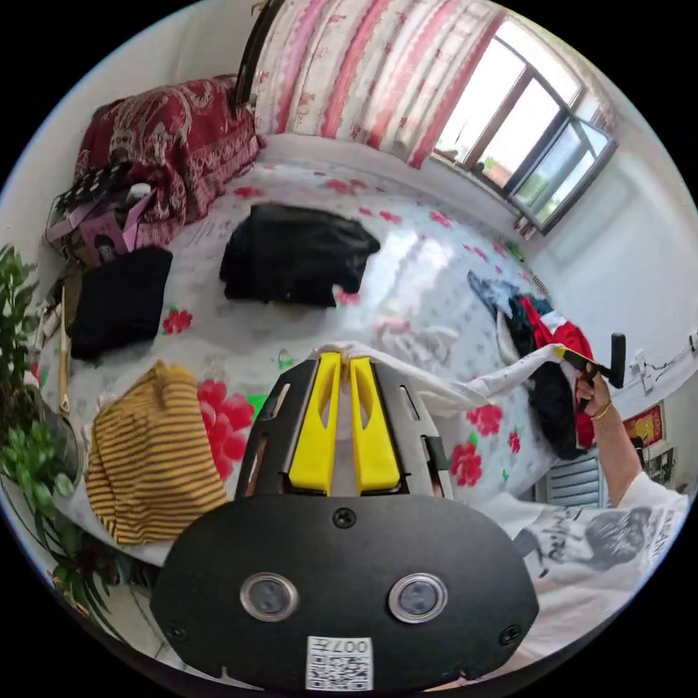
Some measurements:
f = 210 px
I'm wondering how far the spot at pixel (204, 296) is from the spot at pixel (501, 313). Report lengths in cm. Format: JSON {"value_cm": 160.7}
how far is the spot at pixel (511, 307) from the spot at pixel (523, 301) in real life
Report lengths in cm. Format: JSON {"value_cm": 16.1}
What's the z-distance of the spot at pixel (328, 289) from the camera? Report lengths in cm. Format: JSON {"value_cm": 76.0}
